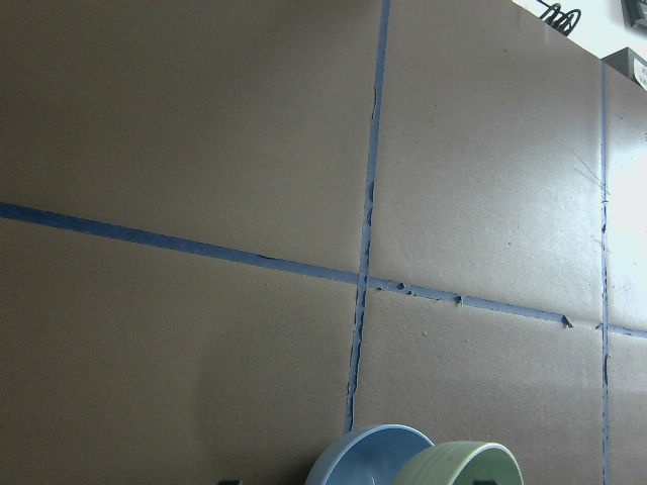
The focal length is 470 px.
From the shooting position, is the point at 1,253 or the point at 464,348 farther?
the point at 464,348

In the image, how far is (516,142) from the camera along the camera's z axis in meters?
0.579

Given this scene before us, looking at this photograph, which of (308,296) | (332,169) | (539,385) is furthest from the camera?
(539,385)

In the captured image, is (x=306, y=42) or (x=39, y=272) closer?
(x=39, y=272)

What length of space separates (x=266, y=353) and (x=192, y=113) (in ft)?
0.660

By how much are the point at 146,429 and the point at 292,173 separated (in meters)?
0.232

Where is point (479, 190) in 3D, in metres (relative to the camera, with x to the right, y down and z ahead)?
(0.177, -0.062, 0.535)

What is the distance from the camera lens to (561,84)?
2.124 feet

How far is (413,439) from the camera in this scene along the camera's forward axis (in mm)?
380

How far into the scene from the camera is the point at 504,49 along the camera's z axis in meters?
0.593

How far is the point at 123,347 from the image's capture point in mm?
328

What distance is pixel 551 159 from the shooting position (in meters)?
0.613

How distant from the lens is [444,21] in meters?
0.541

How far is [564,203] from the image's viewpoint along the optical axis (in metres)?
0.614

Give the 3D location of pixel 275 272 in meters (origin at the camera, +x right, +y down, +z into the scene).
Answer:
(-0.041, 0.023, 0.394)

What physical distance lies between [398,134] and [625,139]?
17.73 inches

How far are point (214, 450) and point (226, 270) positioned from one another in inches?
5.31

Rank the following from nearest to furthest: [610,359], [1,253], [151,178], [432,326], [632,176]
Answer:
[1,253] < [151,178] < [432,326] < [610,359] < [632,176]

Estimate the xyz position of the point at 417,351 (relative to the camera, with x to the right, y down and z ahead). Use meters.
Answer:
(0.091, 0.103, 0.459)

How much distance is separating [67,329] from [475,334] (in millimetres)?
385

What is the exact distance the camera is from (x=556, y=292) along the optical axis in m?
0.581

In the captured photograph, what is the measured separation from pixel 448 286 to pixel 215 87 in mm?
298

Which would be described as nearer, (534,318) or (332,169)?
(332,169)
